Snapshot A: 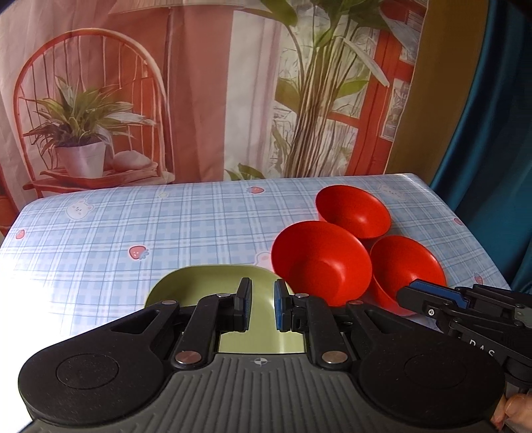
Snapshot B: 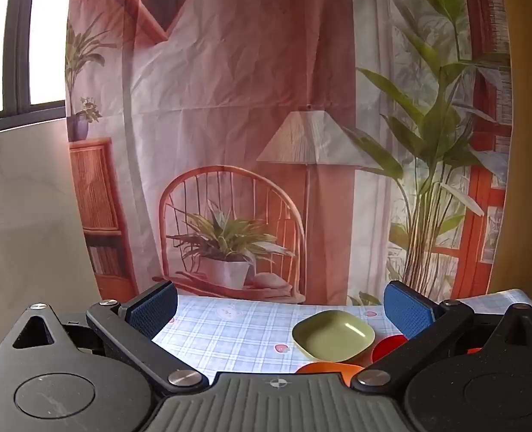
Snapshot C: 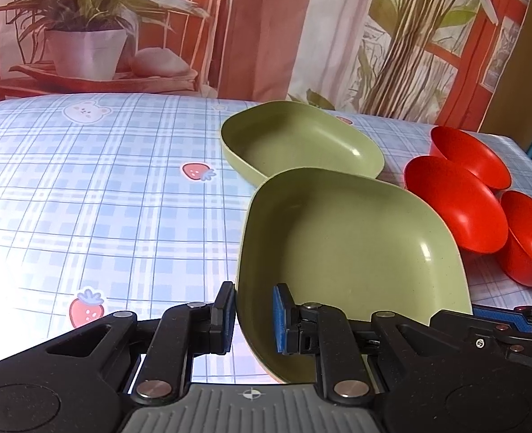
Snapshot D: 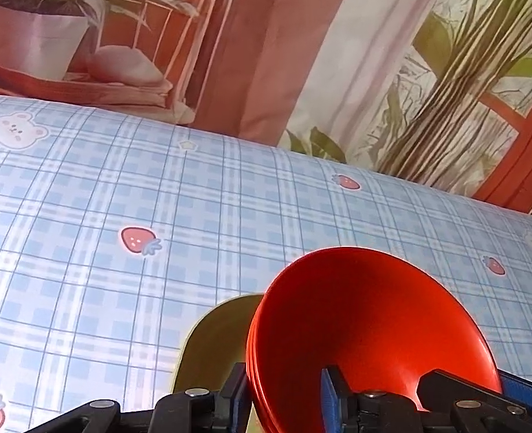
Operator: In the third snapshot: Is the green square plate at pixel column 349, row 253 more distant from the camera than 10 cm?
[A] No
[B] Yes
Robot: [B] Yes
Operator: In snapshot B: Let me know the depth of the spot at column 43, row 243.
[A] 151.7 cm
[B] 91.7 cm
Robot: [B] 91.7 cm
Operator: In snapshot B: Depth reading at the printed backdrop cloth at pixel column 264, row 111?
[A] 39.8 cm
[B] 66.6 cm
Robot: [B] 66.6 cm
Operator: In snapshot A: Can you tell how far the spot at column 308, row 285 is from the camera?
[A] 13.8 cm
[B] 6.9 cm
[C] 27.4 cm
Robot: [C] 27.4 cm
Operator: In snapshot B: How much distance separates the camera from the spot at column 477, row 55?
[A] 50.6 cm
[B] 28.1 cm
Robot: [A] 50.6 cm
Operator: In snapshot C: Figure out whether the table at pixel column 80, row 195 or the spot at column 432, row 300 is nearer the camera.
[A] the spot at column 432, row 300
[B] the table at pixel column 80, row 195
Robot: [A] the spot at column 432, row 300
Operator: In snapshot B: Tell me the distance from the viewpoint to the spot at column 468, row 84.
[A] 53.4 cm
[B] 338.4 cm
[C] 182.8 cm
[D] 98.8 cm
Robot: [A] 53.4 cm
